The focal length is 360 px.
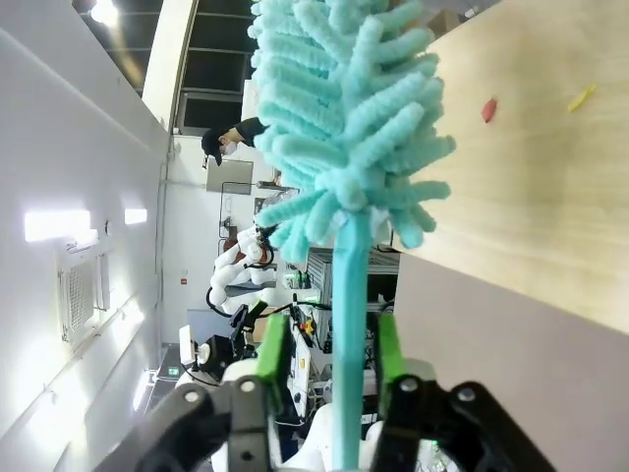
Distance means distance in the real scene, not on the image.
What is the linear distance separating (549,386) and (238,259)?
214.8 cm

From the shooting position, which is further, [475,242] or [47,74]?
[47,74]

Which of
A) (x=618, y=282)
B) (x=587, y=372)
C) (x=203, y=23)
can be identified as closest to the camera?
(x=618, y=282)

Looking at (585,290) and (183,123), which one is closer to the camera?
(585,290)

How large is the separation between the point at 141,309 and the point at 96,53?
10.936ft

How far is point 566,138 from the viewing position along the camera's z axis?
5.91 inches

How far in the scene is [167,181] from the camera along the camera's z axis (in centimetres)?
538.8

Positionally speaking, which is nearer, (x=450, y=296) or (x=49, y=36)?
(x=450, y=296)

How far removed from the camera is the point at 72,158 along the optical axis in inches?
92.68

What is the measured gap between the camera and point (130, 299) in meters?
3.975

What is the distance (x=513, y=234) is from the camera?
0.194 m

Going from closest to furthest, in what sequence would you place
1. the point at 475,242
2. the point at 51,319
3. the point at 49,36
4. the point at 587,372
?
the point at 475,242 → the point at 587,372 → the point at 49,36 → the point at 51,319

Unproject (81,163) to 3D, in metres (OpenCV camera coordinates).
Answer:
(-2.002, -0.683, 2.533)

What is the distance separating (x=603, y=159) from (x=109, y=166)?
3.882 m

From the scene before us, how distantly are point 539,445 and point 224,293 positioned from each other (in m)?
1.950

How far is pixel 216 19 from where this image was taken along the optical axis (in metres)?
4.875

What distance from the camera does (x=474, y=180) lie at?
0.232m

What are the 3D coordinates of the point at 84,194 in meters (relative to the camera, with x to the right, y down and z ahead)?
(-2.027, -0.433, 2.645)

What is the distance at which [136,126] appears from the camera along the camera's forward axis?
12.738 ft

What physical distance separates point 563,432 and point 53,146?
118.48 inches

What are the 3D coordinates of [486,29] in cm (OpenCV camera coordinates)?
(12.6, -15.8, 20.7)

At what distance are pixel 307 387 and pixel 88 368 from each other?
1973 mm

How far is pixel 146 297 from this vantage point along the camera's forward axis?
15.908 feet
